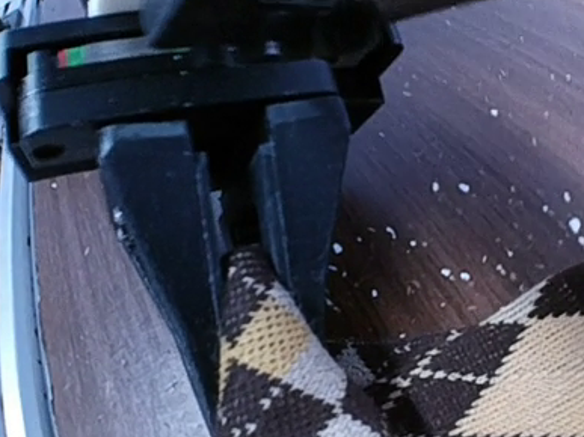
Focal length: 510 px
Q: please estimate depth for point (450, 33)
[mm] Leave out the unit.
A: 230
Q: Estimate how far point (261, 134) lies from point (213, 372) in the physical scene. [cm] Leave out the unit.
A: 5.3
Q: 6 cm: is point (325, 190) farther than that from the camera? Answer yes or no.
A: Yes.
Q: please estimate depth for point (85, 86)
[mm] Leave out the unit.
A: 98
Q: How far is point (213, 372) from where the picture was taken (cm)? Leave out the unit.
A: 10.6
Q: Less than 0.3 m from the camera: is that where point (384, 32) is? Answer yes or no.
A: Yes.
